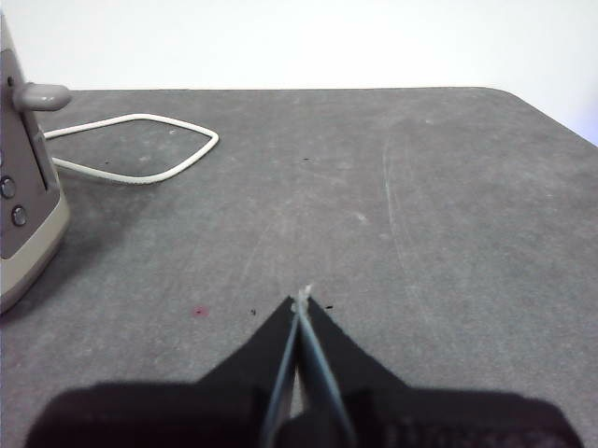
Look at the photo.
Must the end effector translate rightward to align with the button at (20, 215)?
A. Yes
B. No
B
How far forward until the jaws are level with the button at (20, 215)?
A. 3.3 inches
B. 5.4 inches
B
